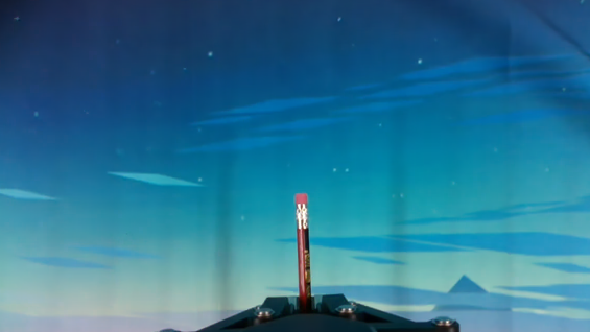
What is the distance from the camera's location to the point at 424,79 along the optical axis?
1.071 ft

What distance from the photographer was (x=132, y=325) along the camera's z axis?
0.338m

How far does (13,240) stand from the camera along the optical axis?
0.344 m

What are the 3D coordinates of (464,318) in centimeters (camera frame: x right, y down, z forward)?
(11.8, 10.7, 32.3)

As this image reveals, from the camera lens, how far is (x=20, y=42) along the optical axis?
0.346 meters

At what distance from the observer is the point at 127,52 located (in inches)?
13.40

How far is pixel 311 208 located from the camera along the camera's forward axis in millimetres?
331

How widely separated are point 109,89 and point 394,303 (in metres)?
0.251

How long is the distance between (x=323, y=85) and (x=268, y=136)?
52 mm

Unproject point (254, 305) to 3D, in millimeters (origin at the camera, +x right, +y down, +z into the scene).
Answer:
(-29, 99, 332)

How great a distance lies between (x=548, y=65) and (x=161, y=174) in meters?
0.279

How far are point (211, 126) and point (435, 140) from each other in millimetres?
158

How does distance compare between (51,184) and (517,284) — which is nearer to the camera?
(517,284)

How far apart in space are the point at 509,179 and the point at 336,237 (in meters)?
0.126

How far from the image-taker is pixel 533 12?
32.2cm

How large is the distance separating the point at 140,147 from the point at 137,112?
2.5 cm

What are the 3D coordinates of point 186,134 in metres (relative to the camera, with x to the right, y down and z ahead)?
(-0.077, -0.022, 0.337)

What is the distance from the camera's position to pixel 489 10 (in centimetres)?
32.3

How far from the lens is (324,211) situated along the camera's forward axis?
0.331 metres
